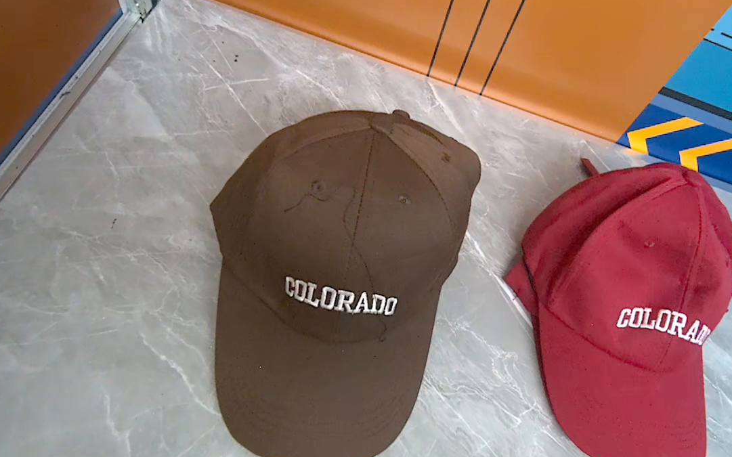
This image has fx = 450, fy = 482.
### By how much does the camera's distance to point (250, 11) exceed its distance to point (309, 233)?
299 millimetres

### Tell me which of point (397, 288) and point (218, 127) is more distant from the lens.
point (218, 127)

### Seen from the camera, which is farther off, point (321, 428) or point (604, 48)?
point (604, 48)

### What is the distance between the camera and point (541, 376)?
383 millimetres

